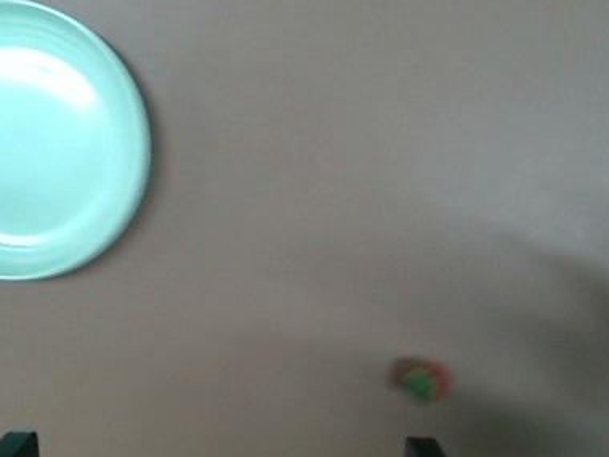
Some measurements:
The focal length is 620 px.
distance the plate at pixel [4, 138] to the point at [276, 225]:
8.4 inches
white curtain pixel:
Not visible
